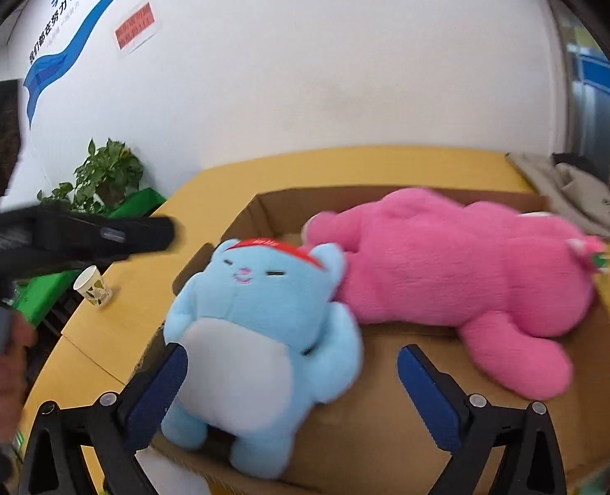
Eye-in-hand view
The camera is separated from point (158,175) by 1040 millimeters.
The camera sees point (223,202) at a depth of 628 millimeters.
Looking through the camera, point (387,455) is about 145 millimeters away.
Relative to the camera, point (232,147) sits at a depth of 883 millimeters.
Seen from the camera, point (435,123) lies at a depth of 647 millimeters.
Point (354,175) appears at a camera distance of 574 millimeters.
